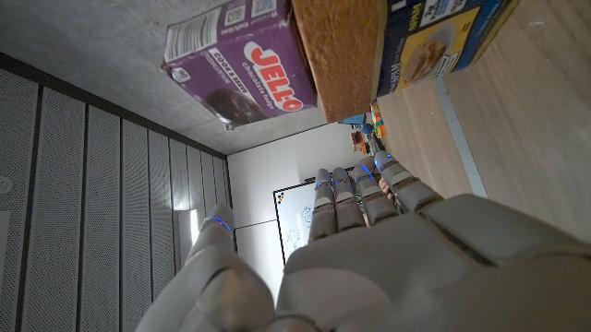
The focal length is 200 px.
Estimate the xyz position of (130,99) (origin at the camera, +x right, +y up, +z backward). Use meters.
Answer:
(-1.258, 0.538, -1.552)

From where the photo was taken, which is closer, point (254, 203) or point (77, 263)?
point (77, 263)

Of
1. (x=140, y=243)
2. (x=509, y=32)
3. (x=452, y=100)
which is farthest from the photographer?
(x=140, y=243)

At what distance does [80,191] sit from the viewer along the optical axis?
1253 millimetres

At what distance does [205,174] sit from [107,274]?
1.25 meters

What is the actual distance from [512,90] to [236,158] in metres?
2.85

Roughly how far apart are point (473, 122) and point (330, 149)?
2353 millimetres

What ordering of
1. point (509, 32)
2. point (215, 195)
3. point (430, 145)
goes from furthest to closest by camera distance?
1. point (215, 195)
2. point (430, 145)
3. point (509, 32)

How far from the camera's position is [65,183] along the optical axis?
119.1 cm

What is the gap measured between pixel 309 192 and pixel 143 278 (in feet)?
4.62

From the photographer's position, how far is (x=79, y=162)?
1.28m

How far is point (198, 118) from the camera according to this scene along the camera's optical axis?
1.93m

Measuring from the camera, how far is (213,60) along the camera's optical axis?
128 mm

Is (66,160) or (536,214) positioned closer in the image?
(536,214)

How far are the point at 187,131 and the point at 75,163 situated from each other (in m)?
0.95

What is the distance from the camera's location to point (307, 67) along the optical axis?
0.14 metres

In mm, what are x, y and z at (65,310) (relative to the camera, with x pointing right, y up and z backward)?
(-1214, -647, -1075)

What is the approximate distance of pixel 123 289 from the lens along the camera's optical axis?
1.34 meters

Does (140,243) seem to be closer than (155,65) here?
No

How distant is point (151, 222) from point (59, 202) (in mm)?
551

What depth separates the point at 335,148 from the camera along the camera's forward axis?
8.190 ft

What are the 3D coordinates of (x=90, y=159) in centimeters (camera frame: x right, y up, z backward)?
(-134.6, 10.3, -133.4)

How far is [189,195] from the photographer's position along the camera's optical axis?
2.08 m
